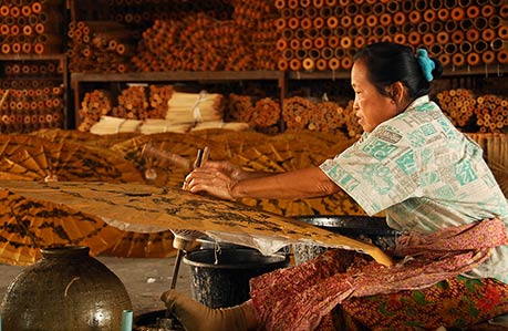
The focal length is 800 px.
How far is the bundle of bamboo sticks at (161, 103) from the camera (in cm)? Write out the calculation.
Opposite edges: (161, 85), (161, 118)
Physical size ≈ 36.2 cm
Apparent size = 118 - 85 = 33 px
Depth = focal length × physical size / apparent size = 800 × 36.2 / 33 = 877.6 cm
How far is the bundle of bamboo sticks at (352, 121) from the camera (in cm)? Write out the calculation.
Opposite edges: (347, 104), (358, 138)
Physical size ≈ 34.0 cm
Apparent size = √((358 - 347)² + (138 - 104)²) = 36 px
Depth = focal length × physical size / apparent size = 800 × 34.0 / 36 = 755.6 cm
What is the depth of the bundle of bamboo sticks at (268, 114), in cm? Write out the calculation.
Opposite edges: (266, 97), (266, 127)
Physical size ≈ 30.4 cm
Apparent size = 127 - 97 = 30 px
Depth = focal length × physical size / apparent size = 800 × 30.4 / 30 = 810.7 cm
